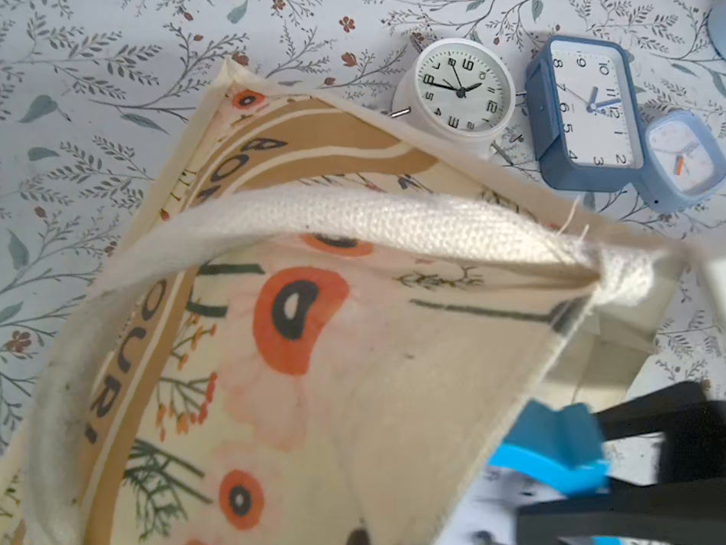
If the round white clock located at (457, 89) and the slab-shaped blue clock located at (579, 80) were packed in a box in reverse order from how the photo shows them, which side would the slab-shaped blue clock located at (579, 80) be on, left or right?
left

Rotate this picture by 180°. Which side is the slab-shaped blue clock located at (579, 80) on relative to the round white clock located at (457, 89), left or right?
left

